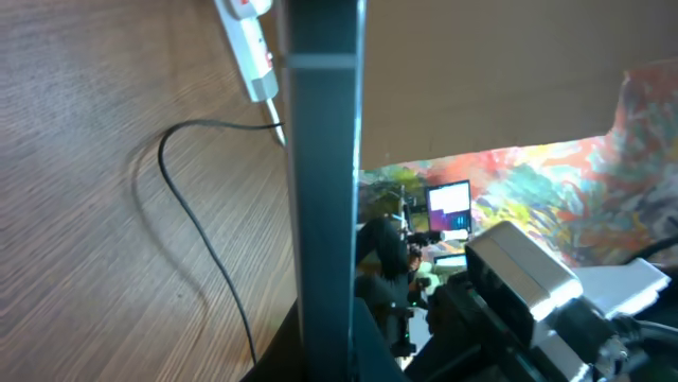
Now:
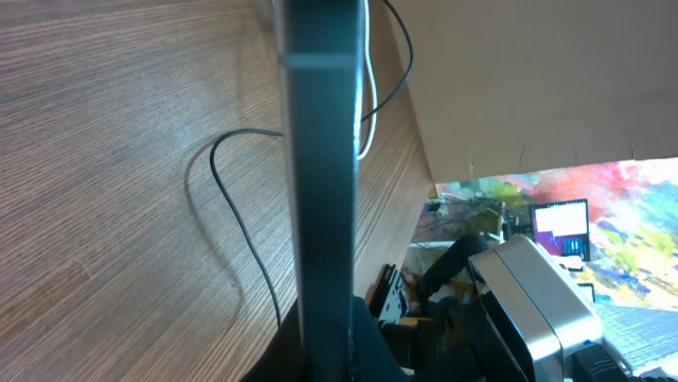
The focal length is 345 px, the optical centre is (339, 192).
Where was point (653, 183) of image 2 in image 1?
[515, 165]
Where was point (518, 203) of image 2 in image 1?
[415, 185]
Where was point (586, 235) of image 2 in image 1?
[468, 210]
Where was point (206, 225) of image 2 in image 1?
[145, 229]
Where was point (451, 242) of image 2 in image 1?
[361, 225]
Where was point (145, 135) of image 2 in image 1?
[62, 119]
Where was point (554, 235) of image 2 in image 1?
[444, 212]
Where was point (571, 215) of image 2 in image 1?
[457, 195]
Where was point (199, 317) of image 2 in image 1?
[145, 339]
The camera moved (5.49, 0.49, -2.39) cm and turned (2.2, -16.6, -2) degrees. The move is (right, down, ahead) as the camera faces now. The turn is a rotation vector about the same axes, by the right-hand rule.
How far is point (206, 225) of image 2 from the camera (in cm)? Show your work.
Same point in image 1: (145, 229)
Lens distortion: small
Without the rotation = (145, 229) rotated by (-2.2, 16.6, 2) degrees = (259, 233)
Disparity in x = 259 − 206 = 53 px
Pixels from centre = 259 − 339 = -80 px
Depth = (focal length × move right − pixels from centre × move ahead) ÷ disparity = (345 × 5.49 − (-80) × (-2.39)) ÷ 53 = (1894.05 − 191.2) ÷ 53 = 1702.85 ÷ 53 = 32.1 cm
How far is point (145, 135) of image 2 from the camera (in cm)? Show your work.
Same point in image 1: (62, 119)
Lens distortion: small
Without the rotation = (62, 119) rotated by (-2.2, 16.6, 2) degrees = (202, 137)
Disparity in x = 202 − 145 = 57 px
Pixels from centre = 202 − 339 = -137 px
Depth = (focal length × move right − pixels from centre × move ahead) ÷ disparity = (345 × 5.49 − (-137) × (-2.39)) ÷ 57 = (1894.05 − 327.43) ÷ 57 = 1566.62 ÷ 57 = 27.5 cm
